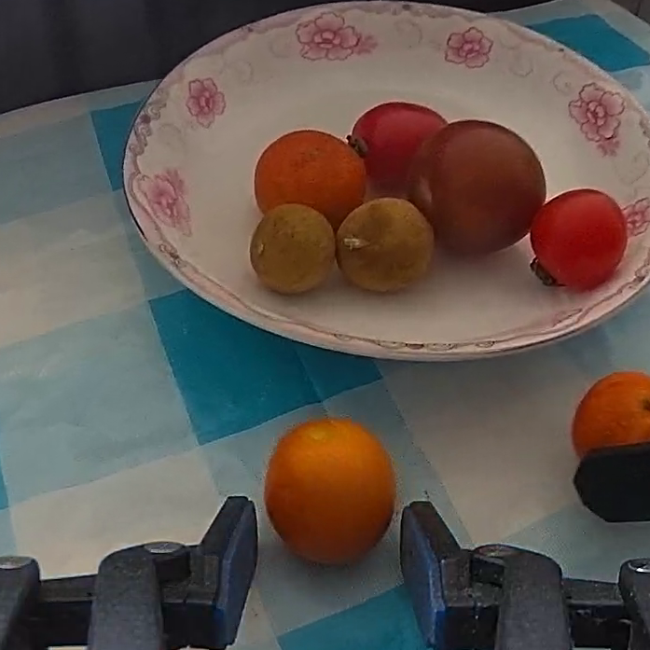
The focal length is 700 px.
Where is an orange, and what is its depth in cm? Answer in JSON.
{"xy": [329, 490], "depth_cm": 14.3}
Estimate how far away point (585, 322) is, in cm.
16.7
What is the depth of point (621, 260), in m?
0.19
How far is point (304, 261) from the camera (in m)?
0.19
